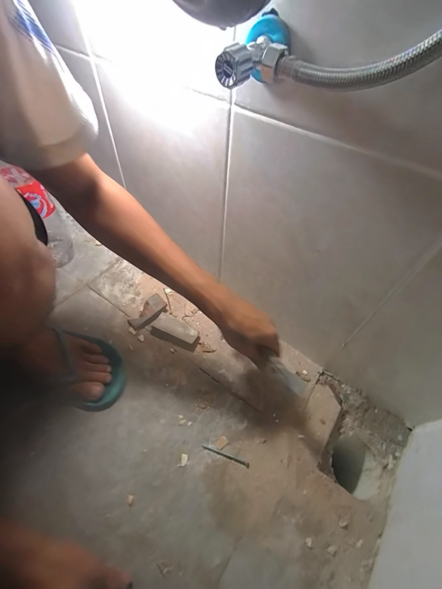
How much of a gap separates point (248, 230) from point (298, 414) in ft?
1.043

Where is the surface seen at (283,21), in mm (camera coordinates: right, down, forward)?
(53, -231, 227)

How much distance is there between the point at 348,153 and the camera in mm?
261

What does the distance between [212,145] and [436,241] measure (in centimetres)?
27.9

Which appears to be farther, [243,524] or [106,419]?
[106,419]

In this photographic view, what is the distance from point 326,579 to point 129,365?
1.342ft

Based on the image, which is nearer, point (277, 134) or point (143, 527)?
point (277, 134)

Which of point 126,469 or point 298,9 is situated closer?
point 298,9

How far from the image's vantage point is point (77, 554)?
0.961 ft

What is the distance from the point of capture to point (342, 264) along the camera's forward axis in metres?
0.338

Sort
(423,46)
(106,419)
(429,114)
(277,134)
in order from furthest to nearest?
(106,419)
(277,134)
(429,114)
(423,46)

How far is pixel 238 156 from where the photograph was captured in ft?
1.108

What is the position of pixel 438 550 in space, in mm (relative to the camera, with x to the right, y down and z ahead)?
(281, 330, 346)

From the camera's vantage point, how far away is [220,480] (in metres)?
0.395

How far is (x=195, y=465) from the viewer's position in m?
0.403

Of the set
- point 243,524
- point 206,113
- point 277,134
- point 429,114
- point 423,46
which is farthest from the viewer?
point 243,524

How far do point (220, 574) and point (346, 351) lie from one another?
35.1 centimetres

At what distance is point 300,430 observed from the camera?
44.1 centimetres

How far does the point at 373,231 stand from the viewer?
11.43 inches

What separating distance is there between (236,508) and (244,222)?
411 millimetres

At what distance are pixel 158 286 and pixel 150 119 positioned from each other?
1.034ft

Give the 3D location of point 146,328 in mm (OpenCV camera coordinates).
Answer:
(-146, 68, 531)

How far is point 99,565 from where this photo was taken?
296mm
